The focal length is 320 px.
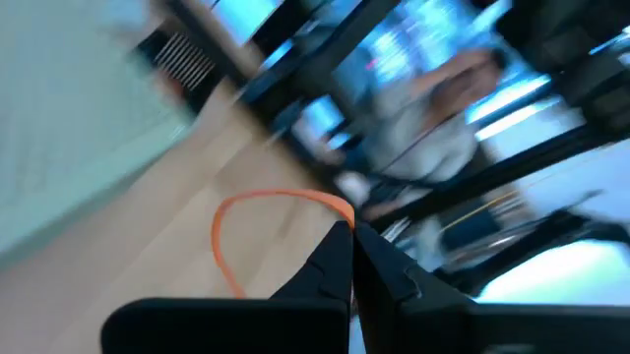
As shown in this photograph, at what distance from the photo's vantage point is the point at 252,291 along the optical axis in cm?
45.1

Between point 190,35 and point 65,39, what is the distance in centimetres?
37.5

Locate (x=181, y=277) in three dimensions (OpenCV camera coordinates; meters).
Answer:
(-0.164, 0.118, 0.382)

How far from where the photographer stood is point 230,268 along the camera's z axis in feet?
1.443

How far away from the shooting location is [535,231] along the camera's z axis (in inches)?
26.03

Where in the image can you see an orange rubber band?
[236,212]

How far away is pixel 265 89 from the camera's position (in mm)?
613

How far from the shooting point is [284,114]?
2.129 feet

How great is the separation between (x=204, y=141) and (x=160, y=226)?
17.2 centimetres

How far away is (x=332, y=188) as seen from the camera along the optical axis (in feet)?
2.368

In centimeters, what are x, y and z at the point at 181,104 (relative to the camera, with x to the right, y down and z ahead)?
(-21.7, -12.0, 50.4)

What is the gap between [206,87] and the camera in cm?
52.7

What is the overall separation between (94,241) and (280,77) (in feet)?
1.305

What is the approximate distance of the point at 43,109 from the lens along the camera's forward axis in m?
0.220

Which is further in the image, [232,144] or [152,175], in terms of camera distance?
[232,144]

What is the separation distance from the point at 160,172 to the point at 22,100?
220 millimetres

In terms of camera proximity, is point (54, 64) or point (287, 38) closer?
point (54, 64)

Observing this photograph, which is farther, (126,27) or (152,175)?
(126,27)
